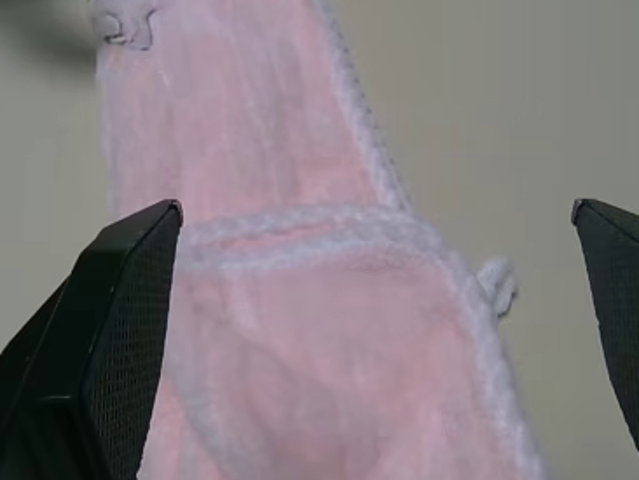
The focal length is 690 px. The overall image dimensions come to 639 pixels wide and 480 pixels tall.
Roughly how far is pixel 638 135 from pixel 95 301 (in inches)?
10.55

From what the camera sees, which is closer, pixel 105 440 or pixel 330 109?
pixel 105 440

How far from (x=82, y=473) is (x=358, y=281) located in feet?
0.61

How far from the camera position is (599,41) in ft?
1.03

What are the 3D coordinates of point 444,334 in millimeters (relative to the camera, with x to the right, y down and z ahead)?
(46, 34, 257)

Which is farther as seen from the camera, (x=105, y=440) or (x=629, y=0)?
(x=629, y=0)

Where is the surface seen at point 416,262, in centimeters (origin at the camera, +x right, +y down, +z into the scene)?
(3.8, 0.8, 26.8)

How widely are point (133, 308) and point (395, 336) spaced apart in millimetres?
169

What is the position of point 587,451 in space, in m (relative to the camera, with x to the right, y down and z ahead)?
(0.094, 0.074, 0.246)

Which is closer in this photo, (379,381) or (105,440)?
(105,440)

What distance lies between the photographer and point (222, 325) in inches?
10.26

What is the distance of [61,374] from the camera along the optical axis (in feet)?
0.27

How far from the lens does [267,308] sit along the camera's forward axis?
0.26 meters

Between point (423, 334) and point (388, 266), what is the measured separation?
29 mm

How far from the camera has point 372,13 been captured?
1.066 feet

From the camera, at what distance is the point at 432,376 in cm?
25.2

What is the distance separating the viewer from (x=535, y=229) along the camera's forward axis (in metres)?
0.28

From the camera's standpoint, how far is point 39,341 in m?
0.09

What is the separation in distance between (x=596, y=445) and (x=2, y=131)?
10.44 inches

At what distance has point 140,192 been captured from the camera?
28.4cm

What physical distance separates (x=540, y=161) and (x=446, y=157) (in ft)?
0.13
